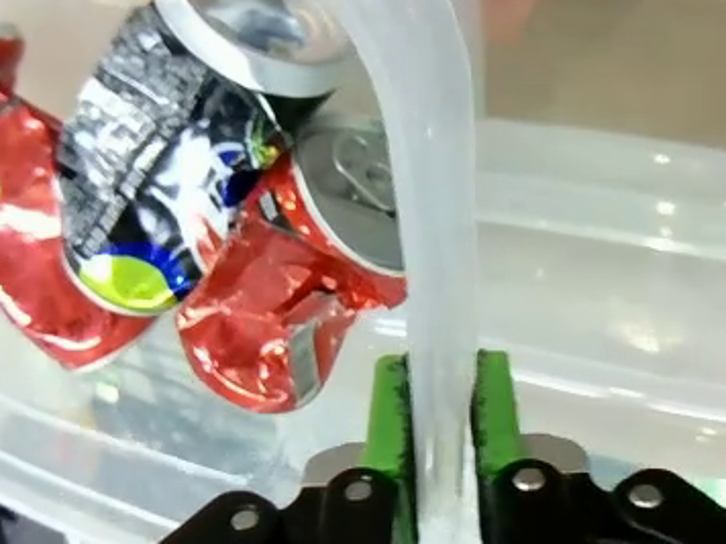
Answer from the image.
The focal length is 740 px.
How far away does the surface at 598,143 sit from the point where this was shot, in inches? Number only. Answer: 12.1
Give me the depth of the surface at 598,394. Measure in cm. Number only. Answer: 40.1
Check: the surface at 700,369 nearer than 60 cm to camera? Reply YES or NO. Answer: YES.
